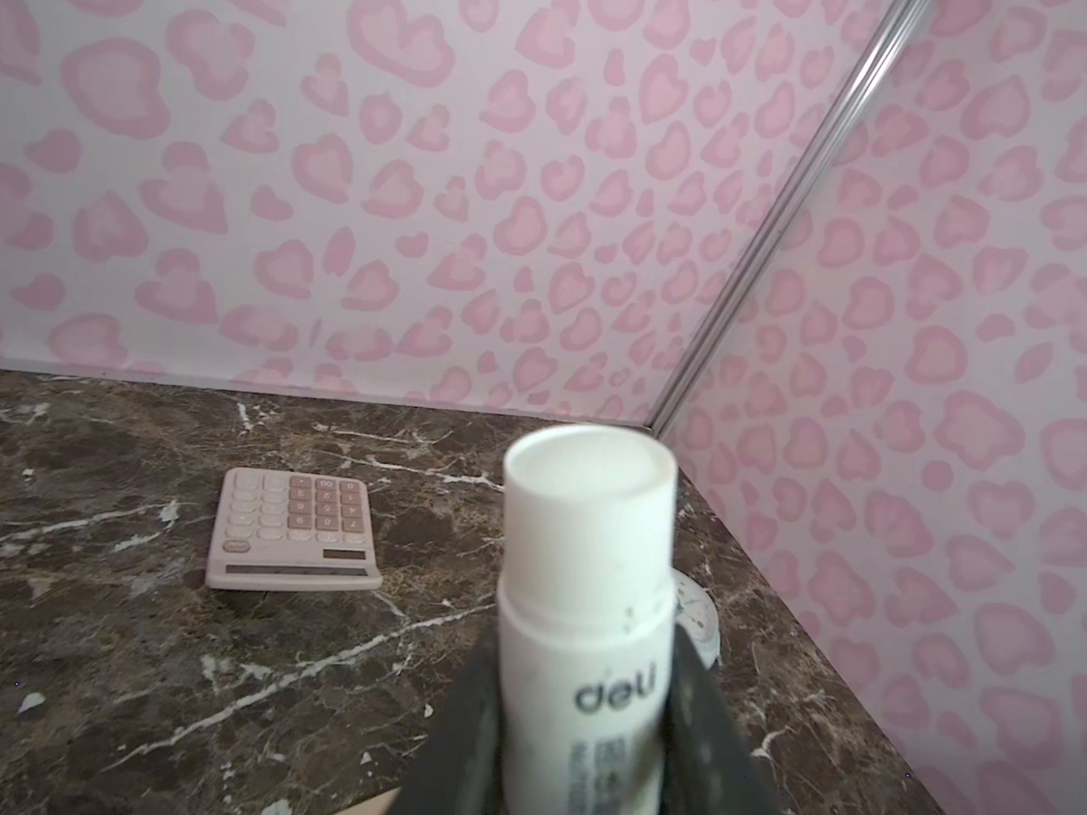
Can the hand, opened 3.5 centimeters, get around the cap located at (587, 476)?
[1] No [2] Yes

2

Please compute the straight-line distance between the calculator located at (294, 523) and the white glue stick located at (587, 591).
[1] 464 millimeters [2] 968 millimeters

1

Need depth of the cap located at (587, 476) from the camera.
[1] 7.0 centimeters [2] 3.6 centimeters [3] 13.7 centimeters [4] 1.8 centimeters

1

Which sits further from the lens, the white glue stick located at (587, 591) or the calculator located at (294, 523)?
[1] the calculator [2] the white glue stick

1

